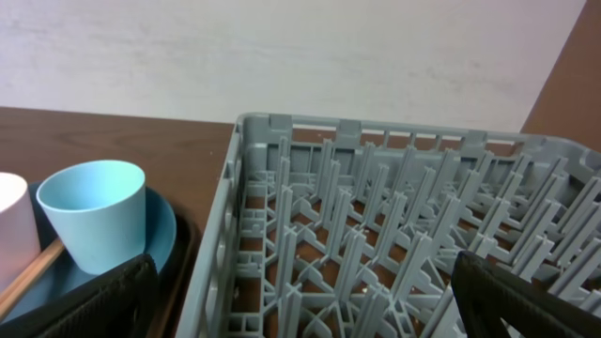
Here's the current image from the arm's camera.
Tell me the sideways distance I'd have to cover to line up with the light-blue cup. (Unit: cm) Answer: left 19.2
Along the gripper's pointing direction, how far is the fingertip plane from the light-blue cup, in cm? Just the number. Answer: 16.9
